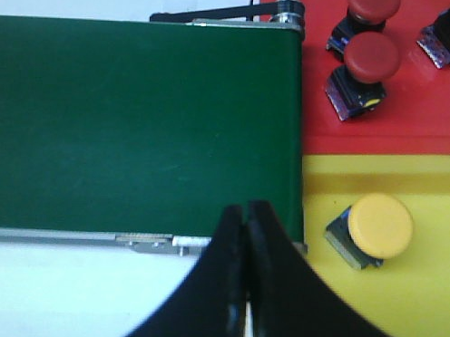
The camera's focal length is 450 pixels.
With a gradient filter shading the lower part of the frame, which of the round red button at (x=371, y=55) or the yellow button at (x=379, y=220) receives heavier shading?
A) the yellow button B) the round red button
A
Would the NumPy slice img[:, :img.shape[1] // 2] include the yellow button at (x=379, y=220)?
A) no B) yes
A
